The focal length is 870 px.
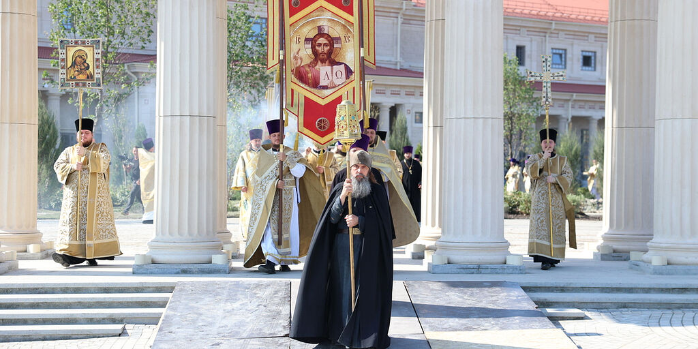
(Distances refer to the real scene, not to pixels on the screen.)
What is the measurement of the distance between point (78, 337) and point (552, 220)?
6735 millimetres

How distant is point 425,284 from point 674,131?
4.16m

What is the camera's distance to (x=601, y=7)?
5109 cm

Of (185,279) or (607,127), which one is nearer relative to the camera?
(185,279)

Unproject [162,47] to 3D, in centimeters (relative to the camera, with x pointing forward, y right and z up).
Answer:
(1106, -236, 161)

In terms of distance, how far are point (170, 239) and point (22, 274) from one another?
73.0 inches

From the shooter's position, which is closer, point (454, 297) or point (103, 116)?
point (454, 297)

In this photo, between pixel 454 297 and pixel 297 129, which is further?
pixel 297 129

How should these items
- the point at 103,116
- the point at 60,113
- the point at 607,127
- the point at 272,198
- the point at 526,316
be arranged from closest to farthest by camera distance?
the point at 526,316 → the point at 272,198 → the point at 607,127 → the point at 103,116 → the point at 60,113

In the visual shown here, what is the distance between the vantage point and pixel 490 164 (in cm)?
1130

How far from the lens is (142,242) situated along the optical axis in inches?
663

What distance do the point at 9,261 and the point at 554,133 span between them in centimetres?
765

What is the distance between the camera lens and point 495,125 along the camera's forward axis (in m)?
11.3

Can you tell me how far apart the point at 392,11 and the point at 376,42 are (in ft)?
8.39

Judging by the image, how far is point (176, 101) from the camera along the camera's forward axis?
432 inches

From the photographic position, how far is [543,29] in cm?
4741

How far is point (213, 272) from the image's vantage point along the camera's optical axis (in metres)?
10.9

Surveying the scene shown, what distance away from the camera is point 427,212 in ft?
46.0

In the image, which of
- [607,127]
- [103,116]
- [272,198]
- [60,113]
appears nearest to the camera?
[272,198]

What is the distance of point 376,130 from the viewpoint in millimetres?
12258

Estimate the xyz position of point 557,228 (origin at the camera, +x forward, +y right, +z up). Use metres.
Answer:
(12.34, 2.94, -0.76)

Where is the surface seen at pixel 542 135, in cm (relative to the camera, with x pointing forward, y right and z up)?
(1286, 285, 58)

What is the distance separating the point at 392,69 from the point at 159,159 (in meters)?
31.4
